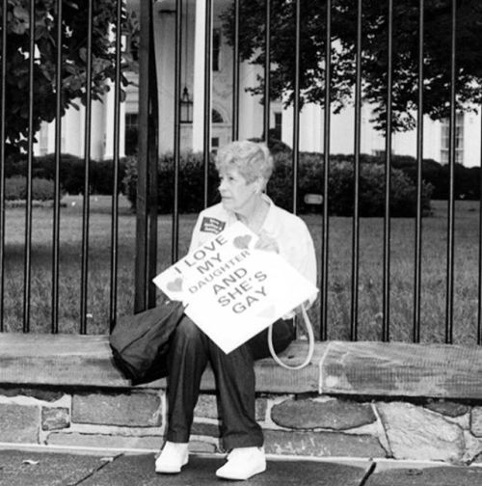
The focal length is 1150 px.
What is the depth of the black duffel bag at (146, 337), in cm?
435.5
